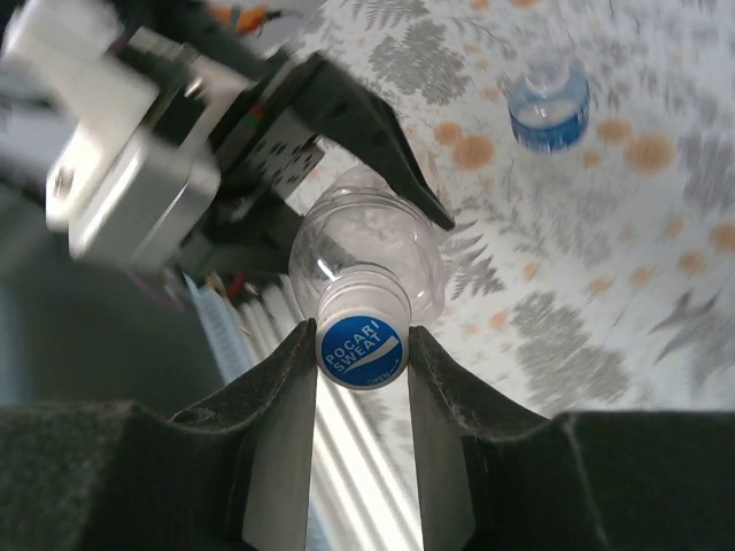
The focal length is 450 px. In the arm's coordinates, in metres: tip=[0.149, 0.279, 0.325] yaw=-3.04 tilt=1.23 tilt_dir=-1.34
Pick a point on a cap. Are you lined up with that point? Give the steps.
Cap: pixel (362, 354)
Going straight down, the gripper lands at: (364, 331)
Error right in the picture: about 0.013 m
Error up in the picture: about -0.013 m
Picture right, in the arm's axes = (cos(yaw), sin(yaw)) = (cos(-3.04), sin(-3.04)) = (-0.995, -0.101)
Picture up, in the arm's axes = (-sin(yaw), cos(yaw)) = (0.101, -0.995)
Move = error right * picture right + error up * picture up = 0.013 * (-0.995, -0.101) + (-0.013) * (0.101, -0.995) = (-0.014, 0.012) m
Goal = tip + move = (0.149, 0.279) + (-0.014, 0.012) = (0.135, 0.291) m
Length of the move = sqrt((-0.014)^2 + 0.012^2) = 0.018 m
Lined up (within 0.02 m)? 0.018 < 0.02, so yes
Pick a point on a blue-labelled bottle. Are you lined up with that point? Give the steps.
Blue-labelled bottle: pixel (548, 101)
Going straight down, the gripper lands at: (364, 331)
Error right in the picture: about 0.081 m
Error up in the picture: about 0.216 m
Picture right, in the arm's axes = (cos(yaw), sin(yaw)) = (cos(-3.04), sin(-3.04)) = (-0.995, -0.101)
Picture up, in the arm's axes = (-sin(yaw), cos(yaw)) = (0.101, -0.995)
Move = error right * picture right + error up * picture up = 0.081 * (-0.995, -0.101) + 0.216 * (0.101, -0.995) = (-0.059, -0.223) m
Goal = tip + move = (0.149, 0.279) + (-0.059, -0.223) = (0.090, 0.056) m
Length of the move = sqrt((-0.059)^2 + (-0.223)^2) = 0.231 m
Lined up (within 0.02 m)? 0.231 >= 0.02, so no
